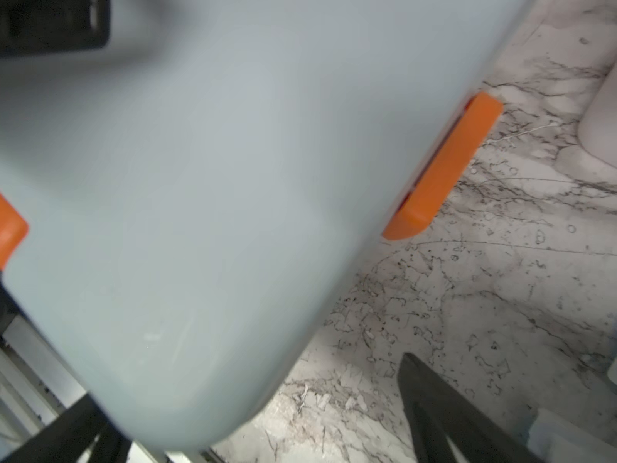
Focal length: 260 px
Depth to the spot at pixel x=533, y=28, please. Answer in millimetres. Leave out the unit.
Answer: 262
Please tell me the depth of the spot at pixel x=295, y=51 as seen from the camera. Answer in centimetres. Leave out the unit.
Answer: 6
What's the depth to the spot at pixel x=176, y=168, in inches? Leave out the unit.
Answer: 2
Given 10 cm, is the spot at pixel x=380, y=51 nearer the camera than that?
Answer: yep
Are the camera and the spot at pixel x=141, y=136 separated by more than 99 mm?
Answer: nope
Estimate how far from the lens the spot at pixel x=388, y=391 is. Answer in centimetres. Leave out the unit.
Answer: 20
